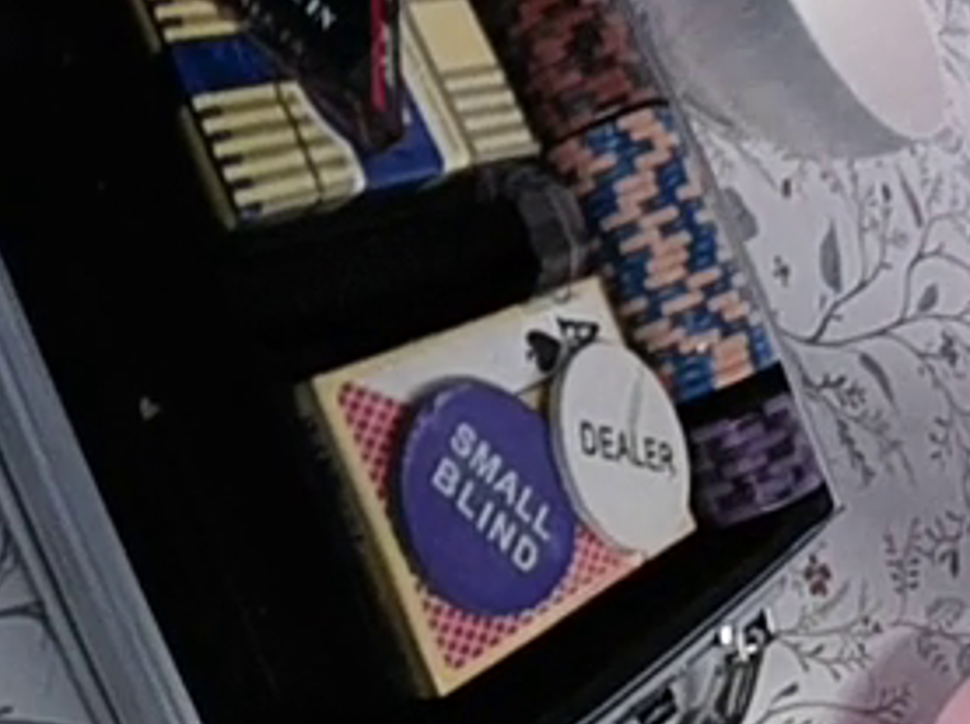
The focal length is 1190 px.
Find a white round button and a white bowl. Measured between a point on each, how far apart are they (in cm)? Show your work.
White round button: at (621, 449), depth ≈ 25.1 cm
White bowl: at (793, 29), depth ≈ 29.3 cm
Difference in the image plane ≈ 13.1 cm
Depth difference = 29.3 - 25.1 = 4.2 cm
Straight-line distance = sqrt(difference in the image plane^2 + depth difference^2) = sqrt(13.1^2 + 4.2^2) = 13.8 cm
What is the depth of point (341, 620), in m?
0.214
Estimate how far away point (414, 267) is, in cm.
24.7
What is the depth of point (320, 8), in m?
0.234
